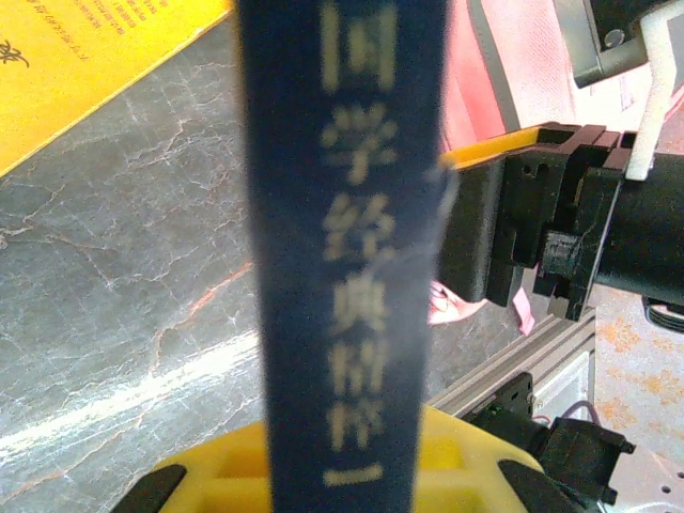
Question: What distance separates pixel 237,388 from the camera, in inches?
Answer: It's roughly 11.3 in from the lens.

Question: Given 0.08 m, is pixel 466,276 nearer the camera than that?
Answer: No

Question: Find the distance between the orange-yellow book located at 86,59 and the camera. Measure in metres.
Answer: Maybe 0.197 m.

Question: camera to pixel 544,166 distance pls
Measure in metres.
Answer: Looks like 0.143 m.

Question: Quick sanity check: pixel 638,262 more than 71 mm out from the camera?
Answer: Yes

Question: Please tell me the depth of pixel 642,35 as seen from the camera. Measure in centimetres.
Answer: The camera is 13.5 cm from pixel 642,35.

